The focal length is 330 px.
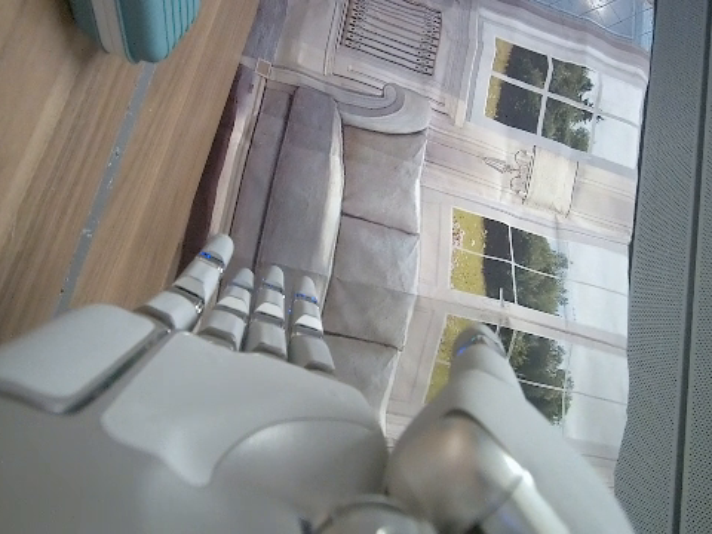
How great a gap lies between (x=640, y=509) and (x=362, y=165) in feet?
4.594

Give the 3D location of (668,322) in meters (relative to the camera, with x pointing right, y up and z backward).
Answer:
(1.111, -0.188, -1.284)

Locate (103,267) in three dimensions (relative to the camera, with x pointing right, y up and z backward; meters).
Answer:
(-0.224, -0.001, -0.273)

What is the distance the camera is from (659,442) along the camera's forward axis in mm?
1179

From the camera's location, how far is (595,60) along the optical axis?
2.569ft

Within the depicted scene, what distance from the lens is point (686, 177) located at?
1401 mm

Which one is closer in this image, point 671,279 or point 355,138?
point 355,138

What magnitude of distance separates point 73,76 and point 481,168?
2.130 ft

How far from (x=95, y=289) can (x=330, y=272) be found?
1.077 feet

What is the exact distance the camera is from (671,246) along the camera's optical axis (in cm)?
136.3

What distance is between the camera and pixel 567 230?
71.8cm

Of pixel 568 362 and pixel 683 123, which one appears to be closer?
pixel 568 362

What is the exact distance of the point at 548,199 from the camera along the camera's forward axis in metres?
0.719

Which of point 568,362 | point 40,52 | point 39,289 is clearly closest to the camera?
point 40,52

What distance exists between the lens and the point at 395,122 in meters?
0.631

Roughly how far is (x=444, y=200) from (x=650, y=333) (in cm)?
119.6

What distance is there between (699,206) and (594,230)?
38.02 inches

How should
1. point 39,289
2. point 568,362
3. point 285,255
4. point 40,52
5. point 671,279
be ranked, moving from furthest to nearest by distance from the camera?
point 671,279
point 568,362
point 285,255
point 39,289
point 40,52

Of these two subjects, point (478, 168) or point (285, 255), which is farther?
point (478, 168)

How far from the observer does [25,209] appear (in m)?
0.169

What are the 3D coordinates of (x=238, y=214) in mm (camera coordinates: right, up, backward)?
(-192, 78, -519)

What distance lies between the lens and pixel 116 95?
0.228 meters

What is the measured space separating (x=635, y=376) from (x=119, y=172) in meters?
1.674
